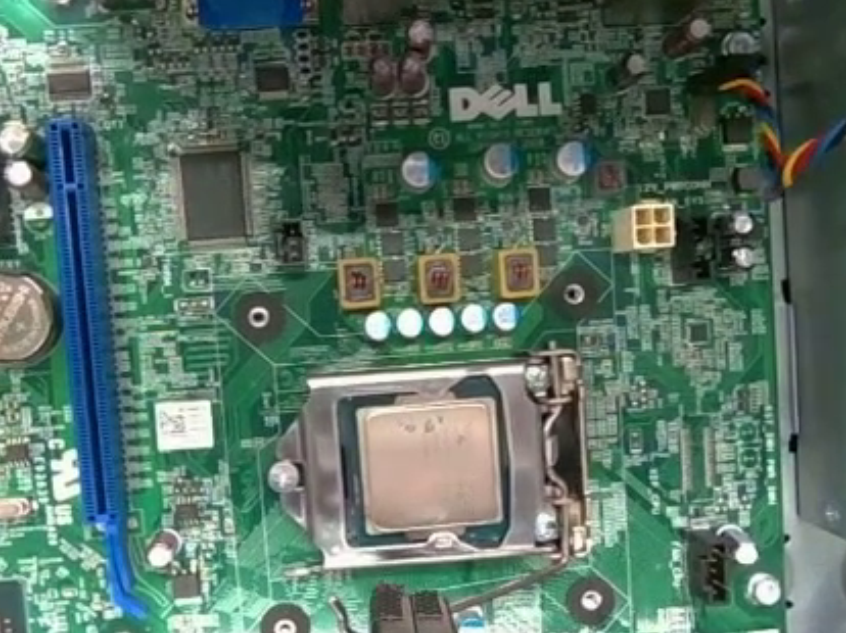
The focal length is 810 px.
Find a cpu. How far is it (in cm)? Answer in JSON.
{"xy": [426, 464], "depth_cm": 18.8}
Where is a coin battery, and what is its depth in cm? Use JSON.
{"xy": [5, 313], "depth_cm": 18.2}
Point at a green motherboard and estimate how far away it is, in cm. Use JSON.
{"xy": [233, 125], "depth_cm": 18.8}
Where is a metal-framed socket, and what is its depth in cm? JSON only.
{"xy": [317, 476], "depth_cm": 19.1}
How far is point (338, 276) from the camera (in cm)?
19.1
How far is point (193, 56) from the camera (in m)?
0.187
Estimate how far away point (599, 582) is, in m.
0.198
